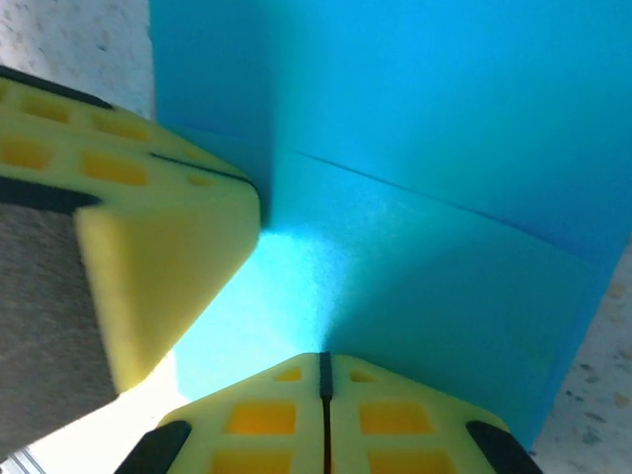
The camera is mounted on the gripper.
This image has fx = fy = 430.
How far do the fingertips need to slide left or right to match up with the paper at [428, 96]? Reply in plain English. Laterally, the paper at [428, 96] lies away from the gripper tips by 15mm to the right.
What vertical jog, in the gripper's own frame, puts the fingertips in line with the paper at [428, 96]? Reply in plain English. In the tool frame, the up-or-down offset from the tool line to the paper at [428, 96] is 60mm up.
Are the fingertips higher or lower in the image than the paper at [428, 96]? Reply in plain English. The fingertips are lower in the image.
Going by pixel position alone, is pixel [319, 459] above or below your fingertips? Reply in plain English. Pixel [319, 459] appears below the fingertips in the image.
